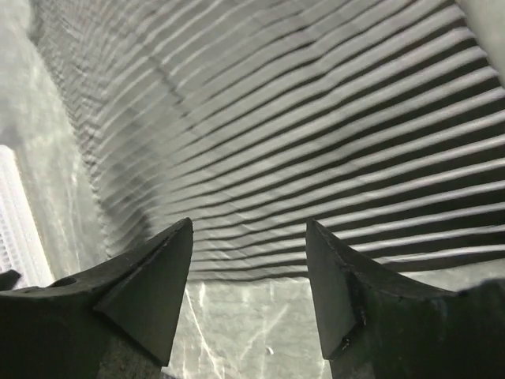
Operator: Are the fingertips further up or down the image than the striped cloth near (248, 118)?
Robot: Down
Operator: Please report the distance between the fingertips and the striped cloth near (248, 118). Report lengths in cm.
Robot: About 9.9 cm
